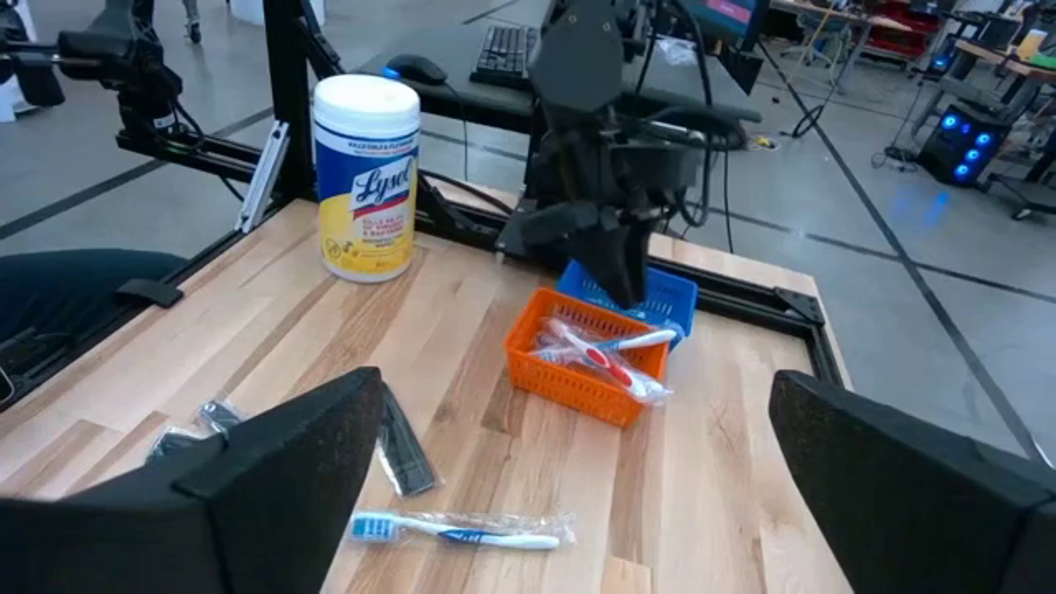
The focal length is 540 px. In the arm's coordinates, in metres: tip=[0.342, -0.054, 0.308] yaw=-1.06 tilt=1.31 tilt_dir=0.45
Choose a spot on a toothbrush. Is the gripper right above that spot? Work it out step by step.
Toothbrush: pixel (375, 527)
Where the gripper would land: below the image
Offset right in the image ≈ -0.065 m
Offset up in the image ≈ 0.145 m
Image right, in the arm's axes = (cos(yaw), sin(yaw)) = (cos(-1.06), sin(-1.06)) = (0.489, -0.872)
Image up, in the arm's axes = (-sin(yaw), cos(yaw)) = (0.872, 0.489)
Move = offset right · image right + offset up · image up = -0.065 · (0.489, -0.872) + 0.145 · (0.872, 0.489) = (0.095, 0.128) m
New position = tip + move = (0.342, -0.054) + (0.095, 0.128) = (0.437, 0.074) m
Distance to move = √(0.095² + 0.128²) = 0.159 m
Lined up (within 0.02 m)? 0.159 ≥ 0.02, so no
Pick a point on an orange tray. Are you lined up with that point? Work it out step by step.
Orange tray: pixel (558, 381)
Where the gripper would land: below the image
Offset right in the image ≈ 0.075 m
Offset up in the image ≈ 0.295 m
Image right, in the arm's axes = (cos(yaw), sin(yaw)) = (cos(-1.06), sin(-1.06)) = (0.489, -0.872)
Image up, in the arm's axes = (-sin(yaw), cos(yaw)) = (0.872, 0.489)
Move = offset right · image right + offset up · image up = 0.075 · (0.489, -0.872) + 0.295 · (0.872, 0.489) = (0.294, 0.079) m
New position = tip + move = (0.342, -0.054) + (0.294, 0.079) = (0.636, 0.025) m
Distance to move = √(0.294² + 0.079²) = 0.304 m
Lined up (within 0.02 m)? 0.304 ≥ 0.02, so no
